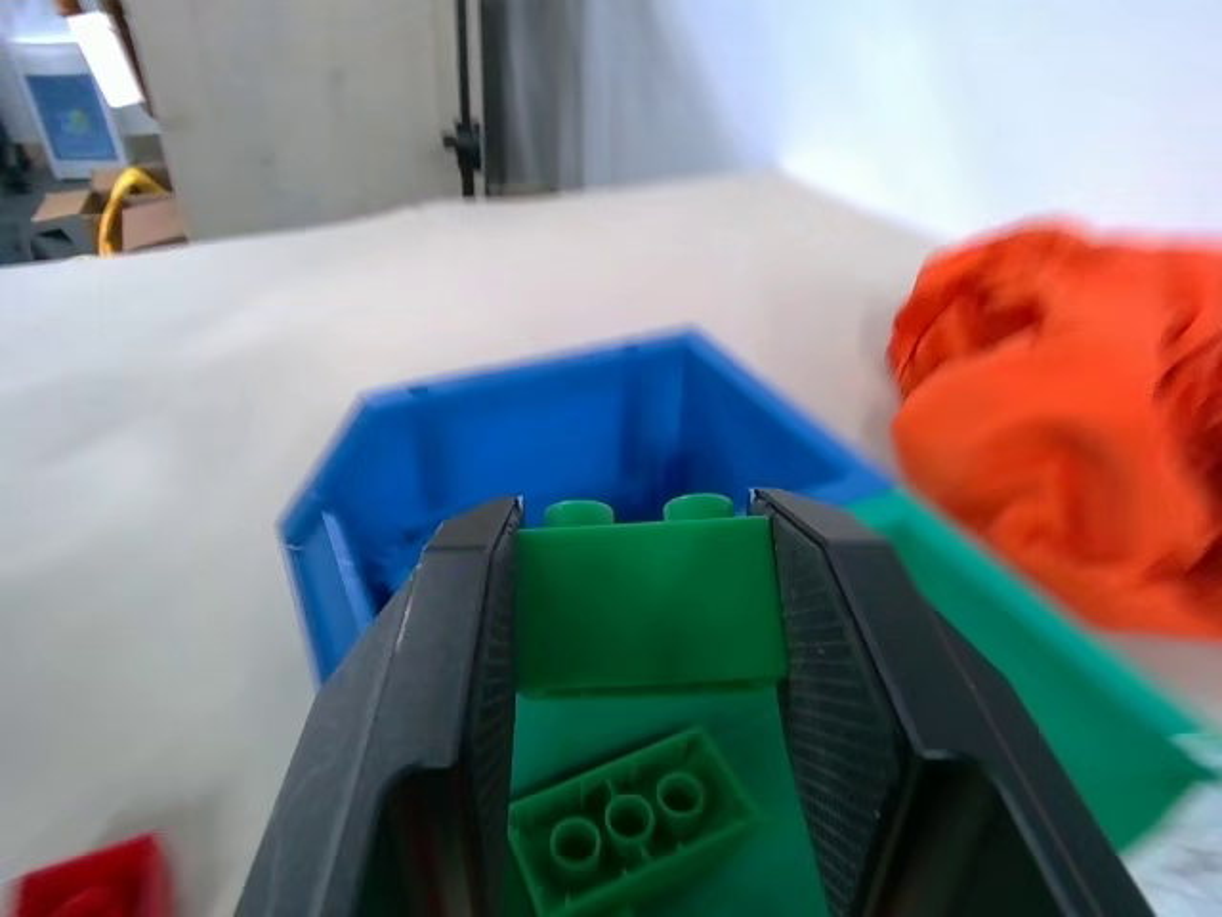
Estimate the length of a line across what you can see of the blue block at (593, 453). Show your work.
Real size ≈ 18.2 cm
Edge pixels: (288, 556), (773, 393)
Size in pixels = √((773 - 288)² + (556 - 393)²) = 512 px
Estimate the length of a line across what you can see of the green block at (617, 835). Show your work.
Real size ≈ 5.7 cm
Edge pixels: (522, 876), (739, 785)
Size in pixels = √((739 - 522)² + (876 - 785)²) = 235 px
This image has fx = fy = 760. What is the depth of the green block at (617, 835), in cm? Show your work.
Distance from the camera = focal length × real size / size in pixels = 760 × 5.7 / 235 = 18.4 cm
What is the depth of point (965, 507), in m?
0.306
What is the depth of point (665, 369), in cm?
31.1
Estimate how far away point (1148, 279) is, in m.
0.312
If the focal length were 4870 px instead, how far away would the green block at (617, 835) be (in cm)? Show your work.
Distance from the camera = focal length × real size / size in pixels = 4870 × 5.7 / 235 = 118.1 cm
